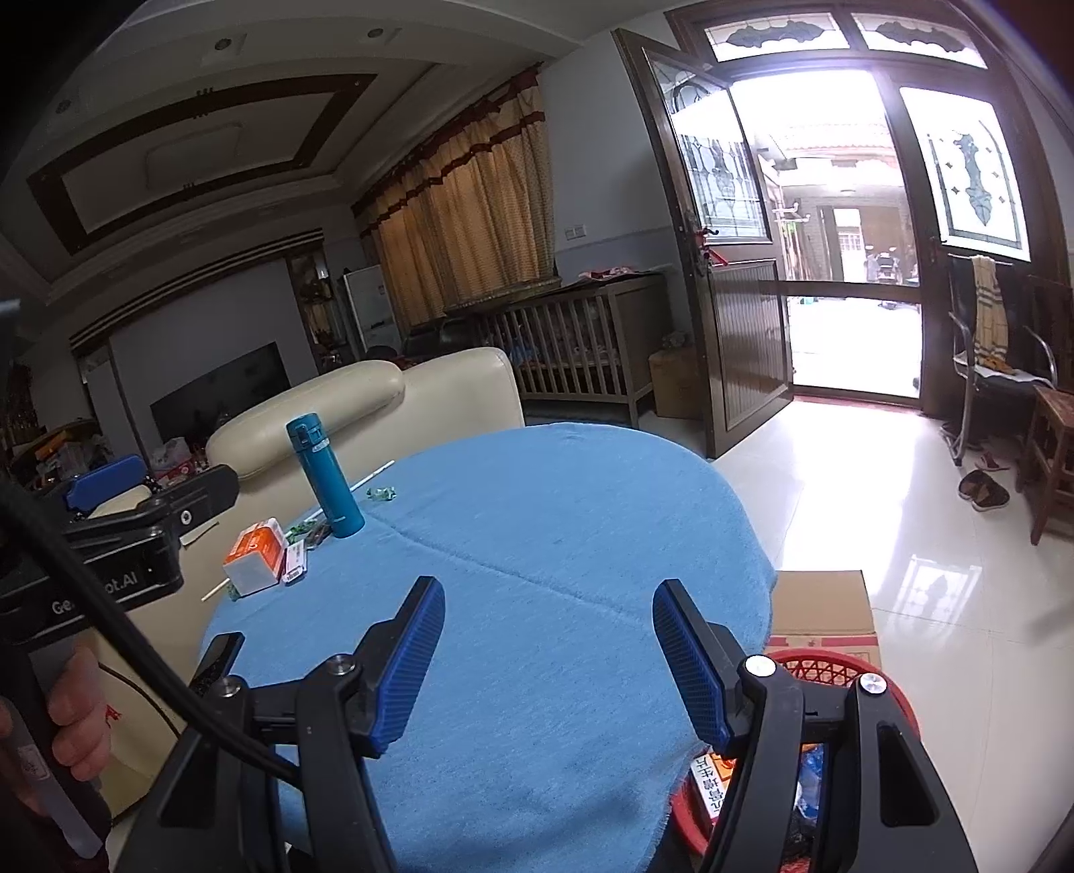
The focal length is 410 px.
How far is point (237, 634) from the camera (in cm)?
44.8
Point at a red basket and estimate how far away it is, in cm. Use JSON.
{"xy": [814, 665], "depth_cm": 31.5}
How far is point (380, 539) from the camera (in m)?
0.629
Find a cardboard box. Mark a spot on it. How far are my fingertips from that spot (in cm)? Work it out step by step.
Where the fingertips would meet: pixel (547, 587), depth ≈ 12.9 cm
Cardboard box: pixel (672, 368), depth ≈ 217.0 cm
Forward = object depth - fingertip depth = 217.0 - 12.9 = 204.1 cm
Right of the fingertips ≈ 71.8 cm
Down from the fingertips ≈ -62.1 cm
Straight-line distance = sqrt(forward^2 + right^2 + down^2) = sqrt(204.1^2 + 71.8^2 + (-62.1)^2) = 225.1 cm
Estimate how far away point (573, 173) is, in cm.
232.8
